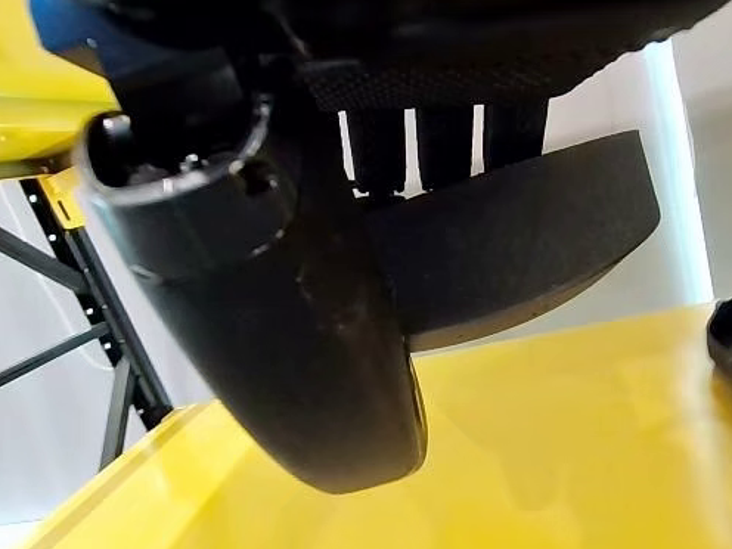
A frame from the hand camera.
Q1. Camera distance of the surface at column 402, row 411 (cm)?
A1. About 7.5 cm

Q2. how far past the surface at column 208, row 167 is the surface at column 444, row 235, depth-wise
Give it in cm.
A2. About 2.8 cm

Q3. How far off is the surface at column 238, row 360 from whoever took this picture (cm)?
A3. About 6.3 cm

